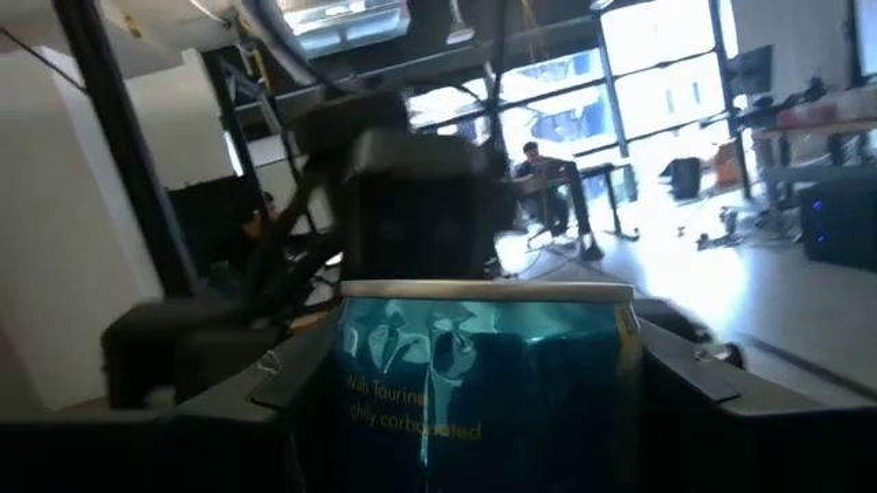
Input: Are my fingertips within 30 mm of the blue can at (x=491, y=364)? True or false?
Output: False
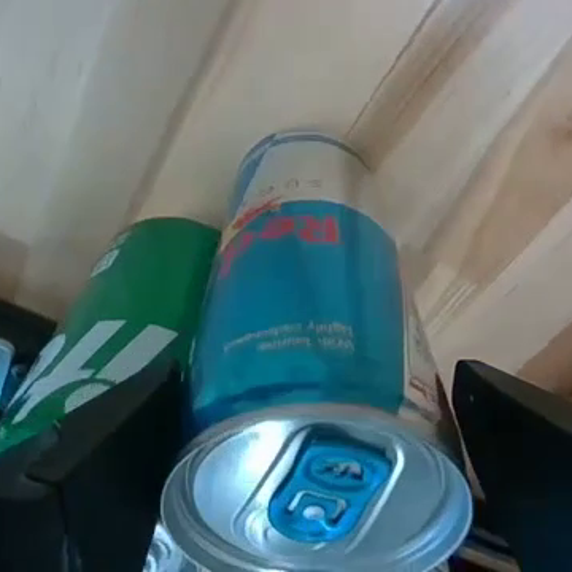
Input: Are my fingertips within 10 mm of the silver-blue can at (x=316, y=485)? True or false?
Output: False
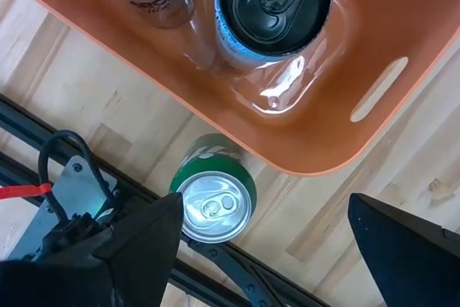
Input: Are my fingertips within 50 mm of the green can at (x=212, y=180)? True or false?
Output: False
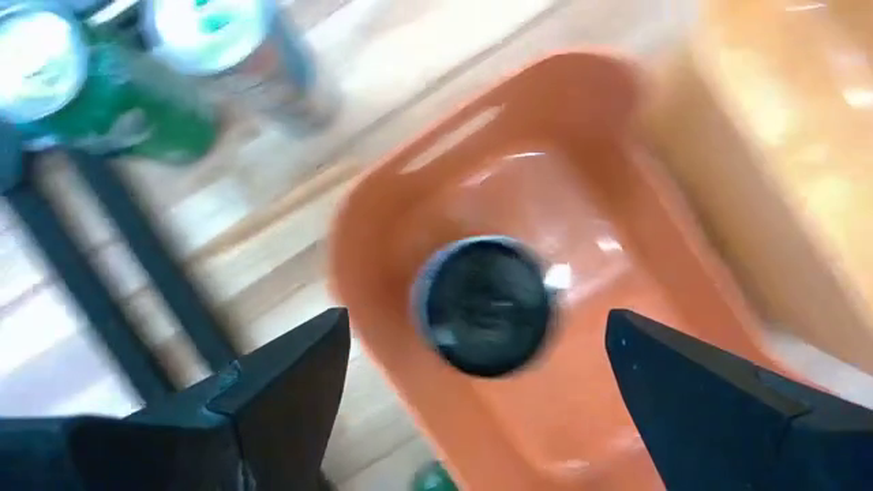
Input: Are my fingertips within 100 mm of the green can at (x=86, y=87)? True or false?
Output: False
